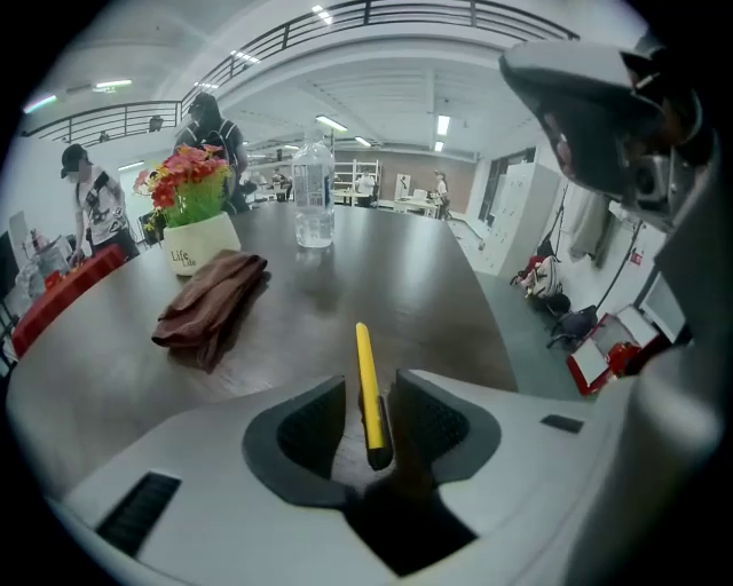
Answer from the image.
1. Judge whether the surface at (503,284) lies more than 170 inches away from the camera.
no
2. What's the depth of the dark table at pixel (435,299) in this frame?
8.2 inches
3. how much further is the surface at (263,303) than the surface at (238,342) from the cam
1.8 inches
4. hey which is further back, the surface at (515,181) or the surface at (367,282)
the surface at (515,181)
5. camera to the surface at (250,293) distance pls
7.4 inches
